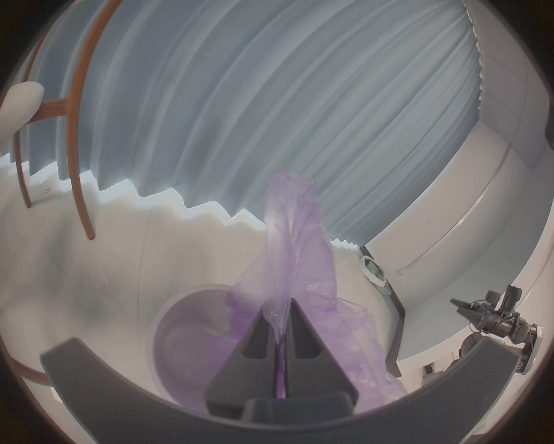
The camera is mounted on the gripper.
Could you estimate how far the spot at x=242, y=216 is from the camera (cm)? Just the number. 83.8
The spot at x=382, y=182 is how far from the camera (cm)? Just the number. 92.2
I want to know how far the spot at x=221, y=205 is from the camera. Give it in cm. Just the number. 68.0
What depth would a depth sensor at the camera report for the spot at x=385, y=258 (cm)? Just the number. 163.8
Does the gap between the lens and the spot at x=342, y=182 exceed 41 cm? Yes
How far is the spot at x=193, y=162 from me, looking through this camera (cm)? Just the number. 45.0
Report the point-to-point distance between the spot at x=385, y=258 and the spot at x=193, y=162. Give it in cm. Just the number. 216.3
